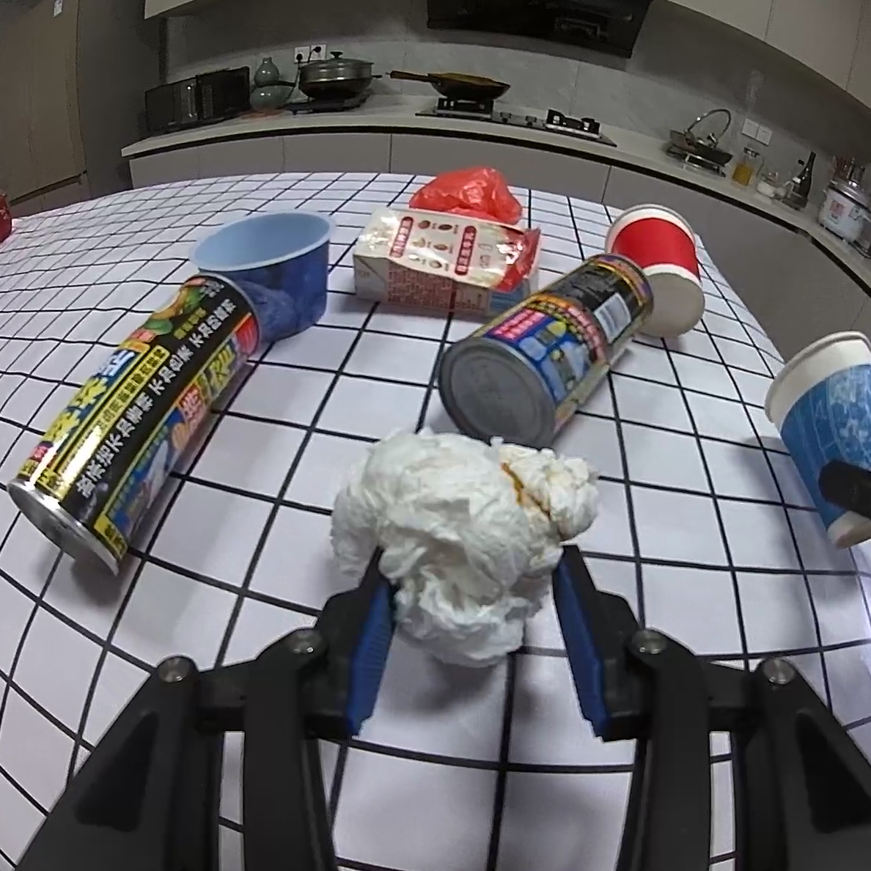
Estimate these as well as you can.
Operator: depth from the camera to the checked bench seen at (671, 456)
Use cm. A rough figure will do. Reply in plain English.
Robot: 20 centimeters from the camera.
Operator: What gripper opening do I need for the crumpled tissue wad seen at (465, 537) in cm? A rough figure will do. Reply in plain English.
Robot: Around 6 centimeters, I'd say.
